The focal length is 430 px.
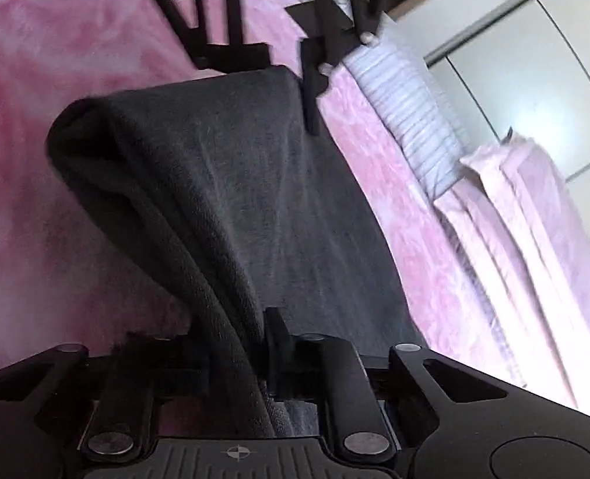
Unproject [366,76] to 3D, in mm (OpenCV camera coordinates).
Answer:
(147, -317, 817)

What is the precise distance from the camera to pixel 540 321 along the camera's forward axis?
0.80m

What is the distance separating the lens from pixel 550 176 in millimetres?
856

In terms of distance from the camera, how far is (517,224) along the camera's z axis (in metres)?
0.78

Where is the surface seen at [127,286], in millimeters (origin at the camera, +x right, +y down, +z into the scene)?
(-64, 19, 162)

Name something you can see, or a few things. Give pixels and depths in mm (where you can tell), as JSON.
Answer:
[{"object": "pale pink sheet", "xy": [530, 230], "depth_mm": 790}, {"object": "garment", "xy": [227, 189]}]

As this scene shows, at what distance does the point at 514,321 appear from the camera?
818 mm

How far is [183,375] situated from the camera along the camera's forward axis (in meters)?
0.09

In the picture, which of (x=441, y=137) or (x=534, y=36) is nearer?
(x=441, y=137)

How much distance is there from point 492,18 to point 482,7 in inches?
4.02

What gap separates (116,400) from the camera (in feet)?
0.22

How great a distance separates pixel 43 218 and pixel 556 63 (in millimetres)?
2421

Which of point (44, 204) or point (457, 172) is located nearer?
point (44, 204)

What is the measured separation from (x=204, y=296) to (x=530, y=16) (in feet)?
8.08

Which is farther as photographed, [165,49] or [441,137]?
[441,137]

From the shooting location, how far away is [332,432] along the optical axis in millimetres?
64

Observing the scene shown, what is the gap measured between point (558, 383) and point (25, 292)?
997mm

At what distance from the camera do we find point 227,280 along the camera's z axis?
0.11m
